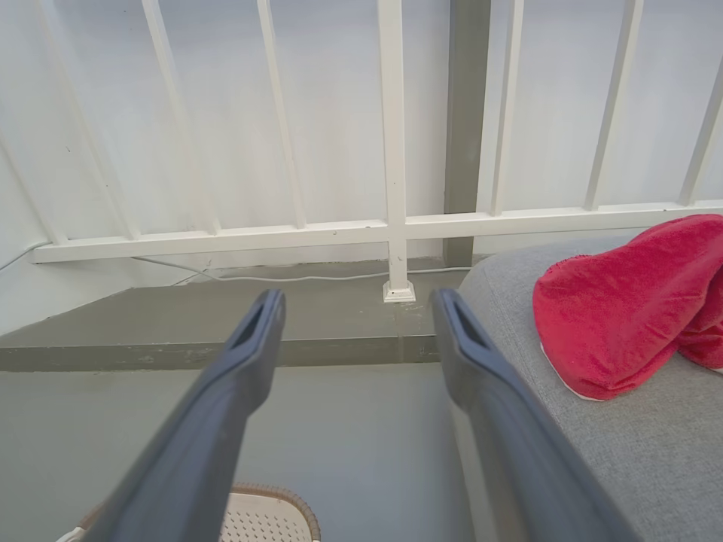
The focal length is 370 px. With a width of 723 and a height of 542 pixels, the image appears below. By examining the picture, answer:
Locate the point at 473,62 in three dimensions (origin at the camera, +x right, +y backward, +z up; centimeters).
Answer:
(23.6, -78.3, 44.1)

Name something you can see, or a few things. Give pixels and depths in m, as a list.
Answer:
- red garment (661, 301): 0.251 m

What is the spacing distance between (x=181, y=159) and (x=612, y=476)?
3.437 feet

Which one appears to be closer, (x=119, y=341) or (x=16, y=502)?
(x=16, y=502)

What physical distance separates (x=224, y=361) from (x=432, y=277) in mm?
878

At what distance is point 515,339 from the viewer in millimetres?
359

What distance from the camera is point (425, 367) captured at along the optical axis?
0.759 metres

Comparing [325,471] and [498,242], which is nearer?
[325,471]

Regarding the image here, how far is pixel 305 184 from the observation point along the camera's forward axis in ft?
3.215

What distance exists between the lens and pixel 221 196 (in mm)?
1002

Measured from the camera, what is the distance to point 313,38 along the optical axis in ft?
2.653

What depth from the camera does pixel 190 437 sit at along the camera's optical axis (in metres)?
0.063

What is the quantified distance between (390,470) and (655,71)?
996 millimetres

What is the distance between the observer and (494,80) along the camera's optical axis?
0.813m

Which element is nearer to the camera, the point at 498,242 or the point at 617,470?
the point at 617,470

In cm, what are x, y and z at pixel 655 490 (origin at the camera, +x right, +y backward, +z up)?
(17.2, -21.6, -12.9)

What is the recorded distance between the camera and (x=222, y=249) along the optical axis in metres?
0.800

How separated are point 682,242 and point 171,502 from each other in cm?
32.5
